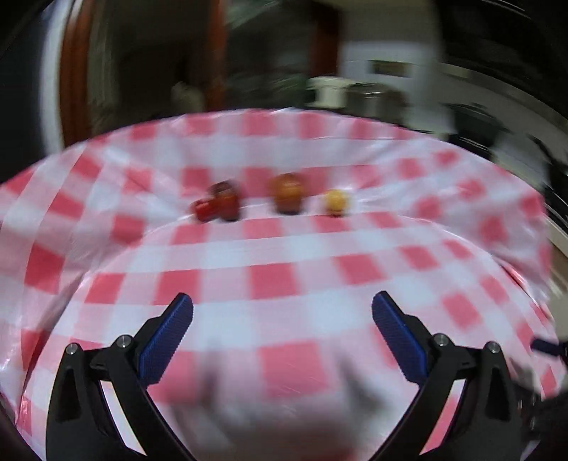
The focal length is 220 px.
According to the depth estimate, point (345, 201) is 365 millimetres from the camera.
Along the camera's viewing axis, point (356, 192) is 416 millimetres out.
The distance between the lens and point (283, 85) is 1328 millimetres.
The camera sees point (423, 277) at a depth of 255 millimetres.
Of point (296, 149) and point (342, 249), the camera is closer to point (342, 249).
